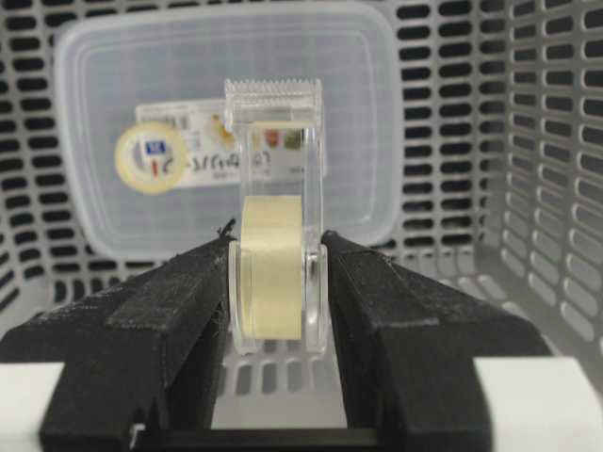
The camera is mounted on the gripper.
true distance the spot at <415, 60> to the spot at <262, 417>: 27 cm
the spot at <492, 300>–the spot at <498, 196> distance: 8 cm
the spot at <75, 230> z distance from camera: 46 cm
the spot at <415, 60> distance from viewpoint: 44 cm
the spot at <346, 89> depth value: 37 cm
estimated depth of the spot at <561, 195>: 37 cm
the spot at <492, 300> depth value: 43 cm
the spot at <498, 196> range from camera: 46 cm
